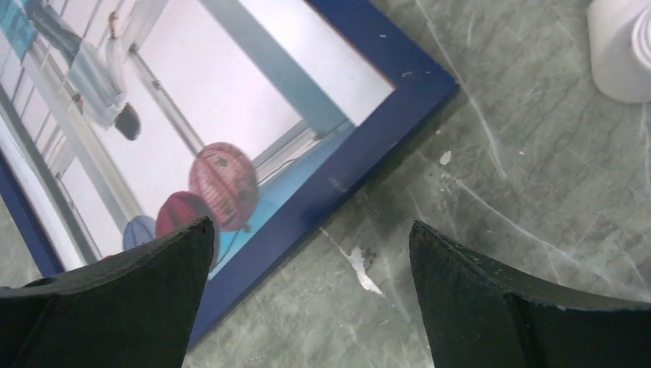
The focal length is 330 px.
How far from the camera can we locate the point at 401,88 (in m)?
0.19

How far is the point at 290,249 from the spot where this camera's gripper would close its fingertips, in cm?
7.0

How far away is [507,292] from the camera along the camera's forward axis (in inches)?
2.82

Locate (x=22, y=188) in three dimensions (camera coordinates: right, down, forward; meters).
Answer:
(-0.284, 0.002, 0.308)

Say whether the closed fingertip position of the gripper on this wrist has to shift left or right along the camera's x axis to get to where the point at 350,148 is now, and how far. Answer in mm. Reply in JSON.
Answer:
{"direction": "right", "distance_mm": 21}

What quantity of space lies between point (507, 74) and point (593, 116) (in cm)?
4.6

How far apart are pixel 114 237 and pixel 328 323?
0.608 ft

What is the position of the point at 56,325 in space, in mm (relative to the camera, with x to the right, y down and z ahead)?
(-51, 26, 62)

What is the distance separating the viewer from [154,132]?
248mm

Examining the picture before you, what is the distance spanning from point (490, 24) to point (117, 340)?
21.5 centimetres

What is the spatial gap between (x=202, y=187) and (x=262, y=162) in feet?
0.17

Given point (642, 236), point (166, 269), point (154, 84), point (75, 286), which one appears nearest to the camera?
point (75, 286)

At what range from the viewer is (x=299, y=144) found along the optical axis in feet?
0.68

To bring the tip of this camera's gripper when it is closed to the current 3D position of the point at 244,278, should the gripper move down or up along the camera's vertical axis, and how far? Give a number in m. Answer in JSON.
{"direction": "down", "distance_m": 0.044}

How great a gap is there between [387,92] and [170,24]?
0.17 metres

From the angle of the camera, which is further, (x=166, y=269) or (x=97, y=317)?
(x=166, y=269)

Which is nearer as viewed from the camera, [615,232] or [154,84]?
[615,232]

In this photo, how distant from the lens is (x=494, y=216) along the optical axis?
0.18m

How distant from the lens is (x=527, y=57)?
0.17 meters

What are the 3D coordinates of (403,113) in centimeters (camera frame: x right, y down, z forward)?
(4.4, -4.0, 18.5)

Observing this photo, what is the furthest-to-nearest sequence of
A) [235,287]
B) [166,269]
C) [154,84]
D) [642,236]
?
[154,84] > [235,287] > [642,236] > [166,269]

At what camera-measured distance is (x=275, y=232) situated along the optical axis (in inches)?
8.36

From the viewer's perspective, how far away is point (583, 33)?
0.542ft

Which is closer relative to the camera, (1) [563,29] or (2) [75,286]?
(2) [75,286]

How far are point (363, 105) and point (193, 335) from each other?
201mm

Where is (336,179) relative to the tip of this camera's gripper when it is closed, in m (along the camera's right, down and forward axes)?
(0.013, -0.022, 0.049)

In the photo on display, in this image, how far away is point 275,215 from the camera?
8.37 inches
